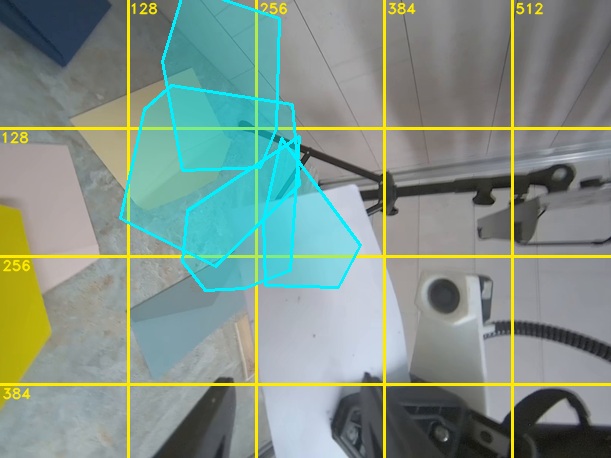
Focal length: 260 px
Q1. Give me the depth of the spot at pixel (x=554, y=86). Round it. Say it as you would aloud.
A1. forty-six centimetres

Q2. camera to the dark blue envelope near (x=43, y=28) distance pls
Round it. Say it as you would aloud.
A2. twenty-seven centimetres

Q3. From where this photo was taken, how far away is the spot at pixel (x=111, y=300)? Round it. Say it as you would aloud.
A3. thirty-two centimetres

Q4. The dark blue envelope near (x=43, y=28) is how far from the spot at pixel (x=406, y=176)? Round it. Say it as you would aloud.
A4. seventy-five centimetres

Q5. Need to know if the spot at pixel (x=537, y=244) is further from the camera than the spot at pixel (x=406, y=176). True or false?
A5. false

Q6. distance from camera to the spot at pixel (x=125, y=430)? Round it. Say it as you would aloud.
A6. thirty-two centimetres

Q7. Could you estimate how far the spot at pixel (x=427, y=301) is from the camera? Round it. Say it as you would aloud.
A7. twenty-one centimetres

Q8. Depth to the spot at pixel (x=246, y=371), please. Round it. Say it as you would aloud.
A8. fifty-two centimetres

